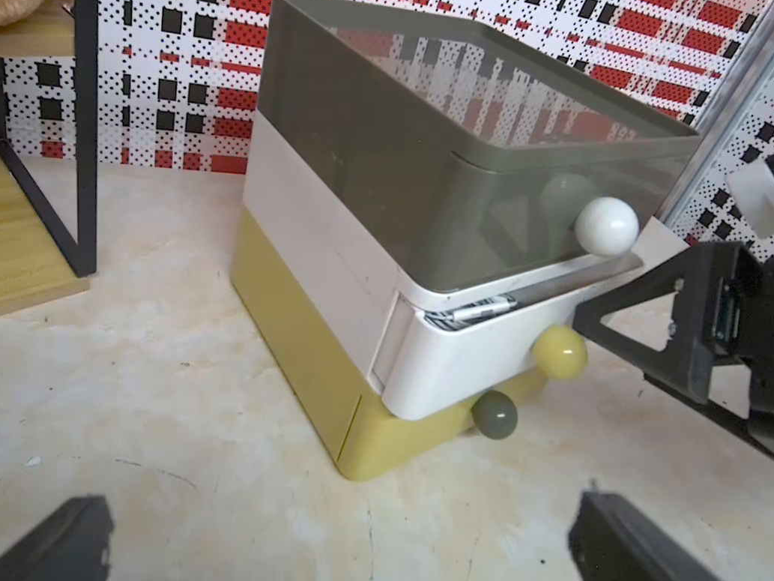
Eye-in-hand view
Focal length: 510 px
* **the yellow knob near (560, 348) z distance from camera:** 11 in
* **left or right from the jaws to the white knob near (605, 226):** right
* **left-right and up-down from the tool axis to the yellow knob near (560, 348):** right 5 in, then down 4 in
